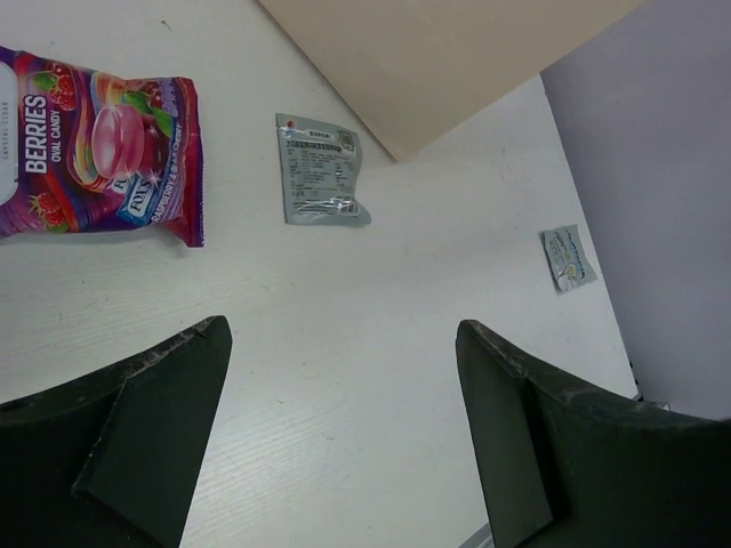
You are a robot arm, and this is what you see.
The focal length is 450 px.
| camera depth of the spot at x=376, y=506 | 0.396 meters |
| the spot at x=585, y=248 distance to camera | 0.693 meters |
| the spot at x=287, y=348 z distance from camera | 0.377 meters |
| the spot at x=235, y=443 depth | 0.338 meters |
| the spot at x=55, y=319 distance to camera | 0.289 meters |
